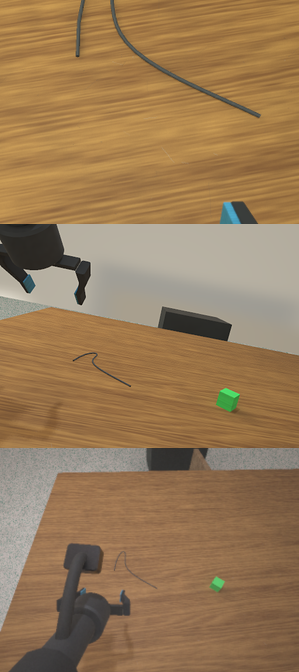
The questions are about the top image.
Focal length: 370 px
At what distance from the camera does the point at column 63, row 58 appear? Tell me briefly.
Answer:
Looks like 0.302 meters.
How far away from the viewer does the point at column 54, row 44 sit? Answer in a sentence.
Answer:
The point at column 54, row 44 sits about 0.305 meters away.
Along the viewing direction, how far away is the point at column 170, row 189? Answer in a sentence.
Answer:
The point at column 170, row 189 sits about 0.274 meters away.
